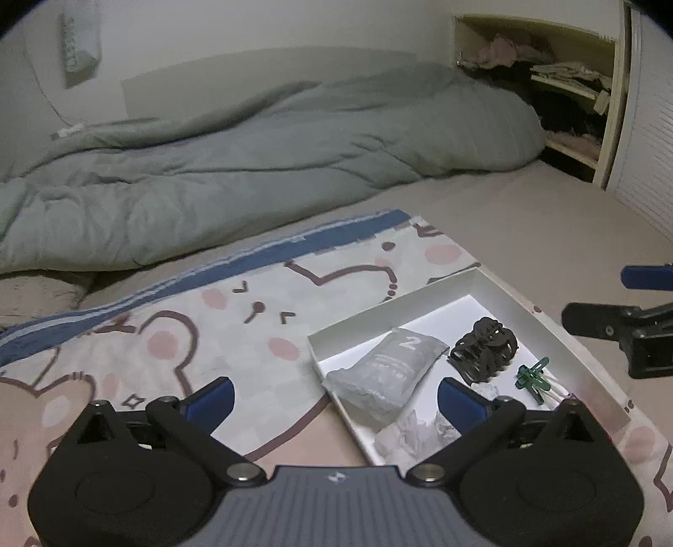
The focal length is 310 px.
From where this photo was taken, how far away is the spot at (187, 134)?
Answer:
68.2cm.
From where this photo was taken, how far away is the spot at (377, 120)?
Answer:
70.5cm.
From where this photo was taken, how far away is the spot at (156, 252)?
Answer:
53.5cm.
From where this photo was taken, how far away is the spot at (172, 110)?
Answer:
77.2cm.
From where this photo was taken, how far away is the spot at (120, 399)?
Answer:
32.8cm.
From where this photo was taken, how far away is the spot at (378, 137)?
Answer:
67.7cm.
